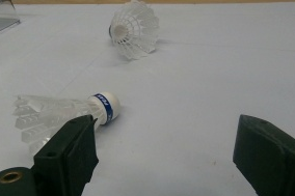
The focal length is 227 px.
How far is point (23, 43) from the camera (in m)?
0.356
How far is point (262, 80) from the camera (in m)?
0.218
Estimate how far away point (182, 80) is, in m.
0.233
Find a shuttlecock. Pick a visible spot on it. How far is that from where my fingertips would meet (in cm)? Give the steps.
Where the fingertips would meet: pixel (165, 137), depth ≈ 11.2 cm
Shuttlecock: pixel (59, 111), depth ≈ 15.0 cm
Forward = object depth - fingertip depth = 15.0 - 11.2 = 3.8 cm
Right of the fingertips ≈ -6.7 cm
Down from the fingertips ≈ -1.5 cm
Distance = √(forward² + right² + down²) = √(3.8² + (-6.7)² + (-1.5)²) = 7.8 cm
